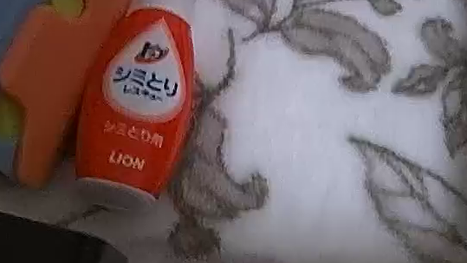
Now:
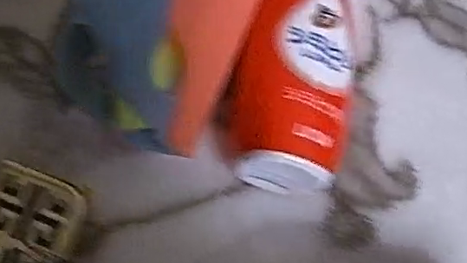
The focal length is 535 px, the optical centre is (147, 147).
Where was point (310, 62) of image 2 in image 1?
[132, 96]
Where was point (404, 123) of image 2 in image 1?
[256, 136]
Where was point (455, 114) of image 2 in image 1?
[316, 119]
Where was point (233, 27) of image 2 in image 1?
[64, 76]
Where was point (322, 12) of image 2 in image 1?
[149, 49]
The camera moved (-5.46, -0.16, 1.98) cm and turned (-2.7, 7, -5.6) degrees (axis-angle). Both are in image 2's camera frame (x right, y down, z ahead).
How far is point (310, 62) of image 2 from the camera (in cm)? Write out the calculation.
Match in image 1: (132, 96)
Lens distortion: too large to triangulate
Estimated depth ≈ 11.2 cm
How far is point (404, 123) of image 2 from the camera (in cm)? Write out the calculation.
Match in image 1: (256, 136)
Lens distortion: too large to triangulate
Estimated depth ≈ 12.9 cm
